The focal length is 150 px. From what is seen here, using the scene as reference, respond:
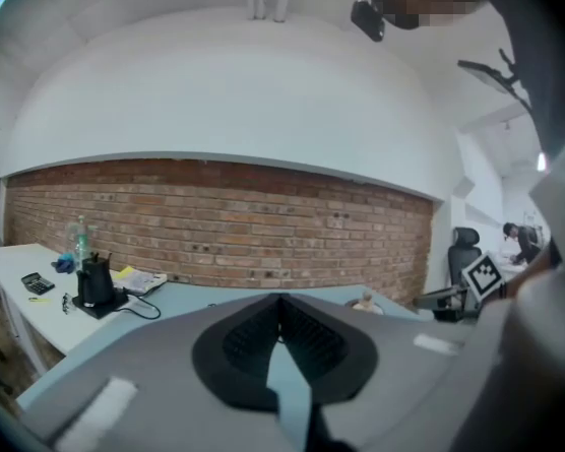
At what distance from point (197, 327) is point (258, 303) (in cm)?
4.3

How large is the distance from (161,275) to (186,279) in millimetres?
138

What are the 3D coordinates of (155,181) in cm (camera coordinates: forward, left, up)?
(65.5, 67.1, 23.8)

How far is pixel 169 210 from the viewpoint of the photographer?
67.7 cm

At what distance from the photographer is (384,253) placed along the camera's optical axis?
966mm

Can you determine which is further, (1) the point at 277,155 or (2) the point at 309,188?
(2) the point at 309,188

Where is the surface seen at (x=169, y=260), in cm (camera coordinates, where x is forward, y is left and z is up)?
(67.9, 58.9, -18.4)

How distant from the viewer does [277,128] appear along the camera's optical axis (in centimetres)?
64.9

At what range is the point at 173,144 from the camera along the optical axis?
1.807 ft

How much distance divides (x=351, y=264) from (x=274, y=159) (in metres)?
0.750

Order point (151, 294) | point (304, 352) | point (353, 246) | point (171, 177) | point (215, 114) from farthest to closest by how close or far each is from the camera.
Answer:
point (353, 246), point (171, 177), point (215, 114), point (151, 294), point (304, 352)

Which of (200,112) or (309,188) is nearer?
(200,112)

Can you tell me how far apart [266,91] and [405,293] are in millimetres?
1726

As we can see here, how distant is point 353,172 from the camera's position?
73.8cm

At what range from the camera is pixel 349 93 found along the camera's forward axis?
0.732m

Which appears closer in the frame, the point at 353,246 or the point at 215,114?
the point at 215,114

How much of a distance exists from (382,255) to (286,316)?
1.114 meters

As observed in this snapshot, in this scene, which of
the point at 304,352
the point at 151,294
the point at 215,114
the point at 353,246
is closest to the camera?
the point at 304,352

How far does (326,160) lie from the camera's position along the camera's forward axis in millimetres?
704

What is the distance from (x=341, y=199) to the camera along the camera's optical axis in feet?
2.891

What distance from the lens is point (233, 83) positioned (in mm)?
593

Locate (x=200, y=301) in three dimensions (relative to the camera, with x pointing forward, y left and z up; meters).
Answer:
(0.573, 0.348, -0.326)

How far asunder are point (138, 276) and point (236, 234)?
561mm
